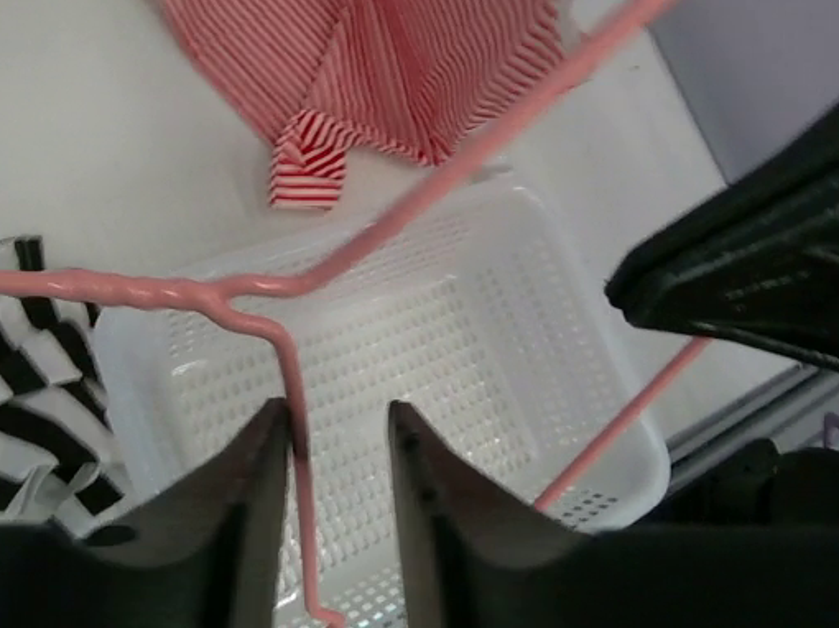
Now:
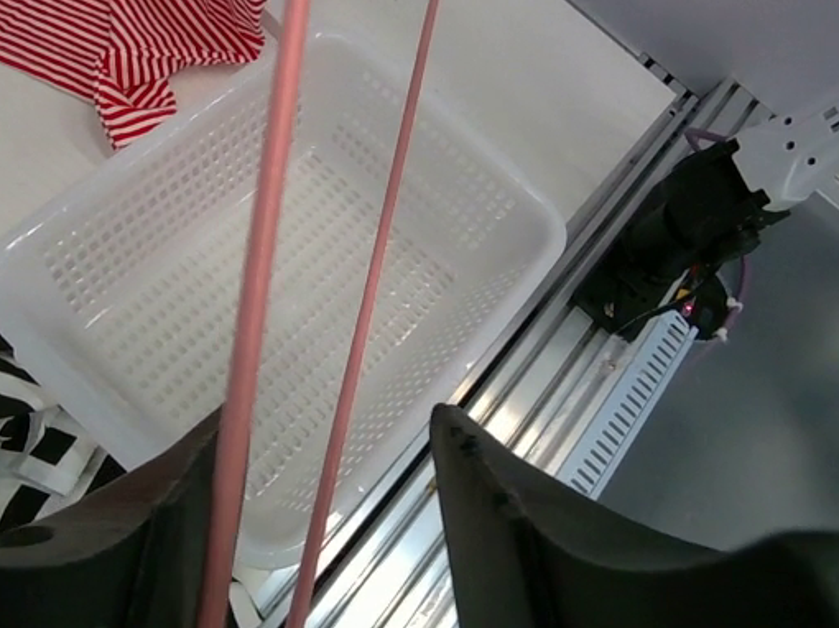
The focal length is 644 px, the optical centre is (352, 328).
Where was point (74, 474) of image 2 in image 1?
hidden
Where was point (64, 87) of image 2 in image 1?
[250, 120]
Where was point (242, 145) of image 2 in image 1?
[395, 258]
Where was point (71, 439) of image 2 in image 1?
[117, 497]
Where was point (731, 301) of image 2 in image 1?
hidden
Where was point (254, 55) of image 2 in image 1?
[437, 161]
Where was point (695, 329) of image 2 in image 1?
hidden
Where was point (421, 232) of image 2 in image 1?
[520, 401]
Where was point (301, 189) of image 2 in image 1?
[426, 312]
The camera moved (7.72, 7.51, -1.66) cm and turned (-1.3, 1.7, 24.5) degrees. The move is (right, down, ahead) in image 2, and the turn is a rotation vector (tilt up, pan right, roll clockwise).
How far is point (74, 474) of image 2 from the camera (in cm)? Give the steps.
Same point in image 1: hidden, so can't triangulate
Depth by eye ≈ 39.6 cm
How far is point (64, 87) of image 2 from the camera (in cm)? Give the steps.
Same point in image 1: (250, 120)
Lens distortion: small
Without the rotation = (250, 120) rotated by (1.3, -1.7, -24.5) degrees = (149, 169)
Shift in x = 149 − 64 = 85 px
Pixels from centre = 149 − 352 = -203 px
Depth = (focal length × move right − pixels from centre × move ahead) / shift = (644 × 7.72 − (-203) × (-1.66)) / 85 = (4971.68 − 336.98) / 85 = 4634.7 / 85 = 54.5 cm
